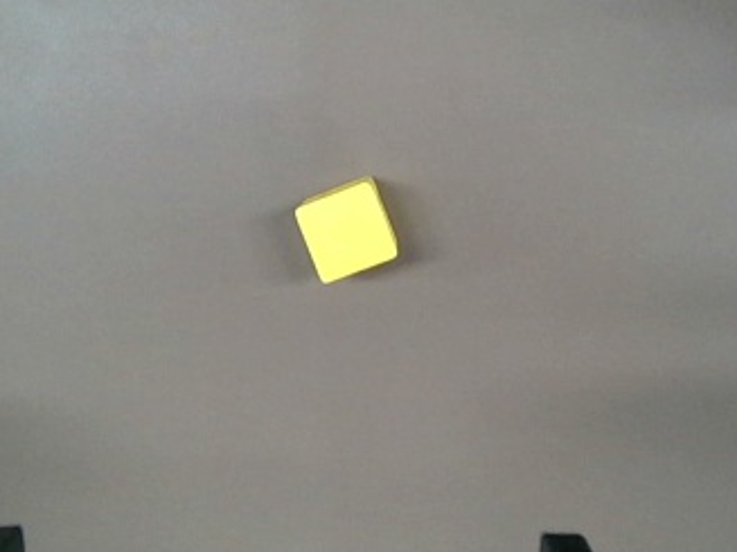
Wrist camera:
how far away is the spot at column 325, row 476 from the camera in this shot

60.8 cm

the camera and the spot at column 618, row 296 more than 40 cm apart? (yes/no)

yes

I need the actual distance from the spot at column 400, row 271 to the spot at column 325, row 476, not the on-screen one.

15.3 cm

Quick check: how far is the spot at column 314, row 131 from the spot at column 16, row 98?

20.0 cm

